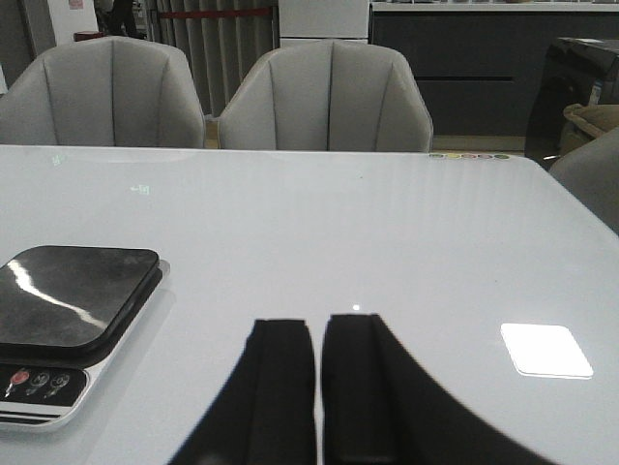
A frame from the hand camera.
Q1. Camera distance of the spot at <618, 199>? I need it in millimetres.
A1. 708 millimetres

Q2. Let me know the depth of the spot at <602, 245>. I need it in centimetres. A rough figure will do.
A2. 57 centimetres

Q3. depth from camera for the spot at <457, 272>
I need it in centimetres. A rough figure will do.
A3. 51 centimetres

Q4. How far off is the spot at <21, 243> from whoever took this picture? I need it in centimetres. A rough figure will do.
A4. 56 centimetres

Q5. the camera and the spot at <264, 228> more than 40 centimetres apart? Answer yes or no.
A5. Yes

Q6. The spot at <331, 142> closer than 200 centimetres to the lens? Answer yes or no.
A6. Yes

